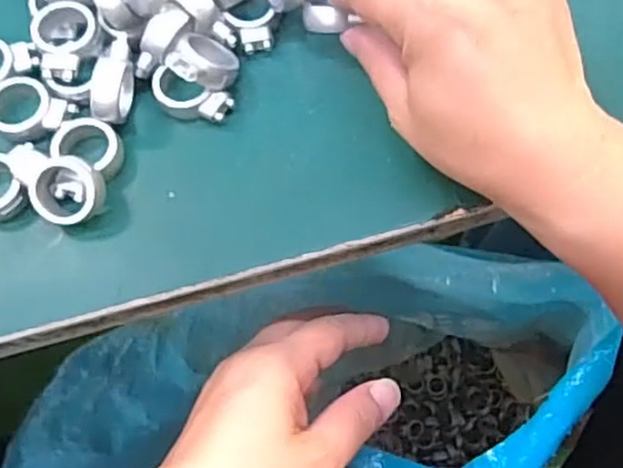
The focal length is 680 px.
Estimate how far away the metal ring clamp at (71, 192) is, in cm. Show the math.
Opposite edges: (27, 192), (106, 192)
Actual size ≈ 3.1 cm
Size in the image = 106 - 27 = 79 px
Distance = focal length * actual size / size in the image = 680 * 3.1 / 79 = 26.7 cm
